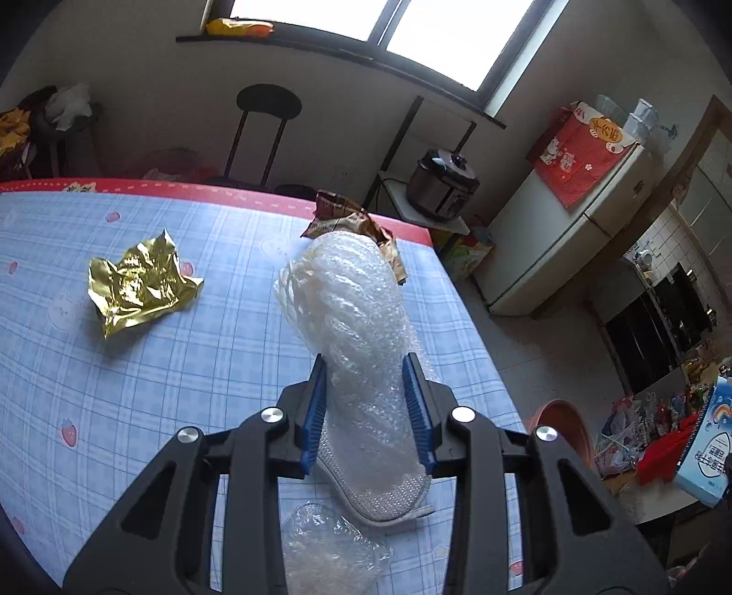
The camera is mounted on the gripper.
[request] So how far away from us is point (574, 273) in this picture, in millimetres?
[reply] Roughly 1471 millimetres.
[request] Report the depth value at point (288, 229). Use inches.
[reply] Roughly 16.1 inches.
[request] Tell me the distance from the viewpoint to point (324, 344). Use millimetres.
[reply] Roughly 116 millimetres.
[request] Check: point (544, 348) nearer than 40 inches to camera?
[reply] No.
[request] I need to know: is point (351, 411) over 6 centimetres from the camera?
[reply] Yes.
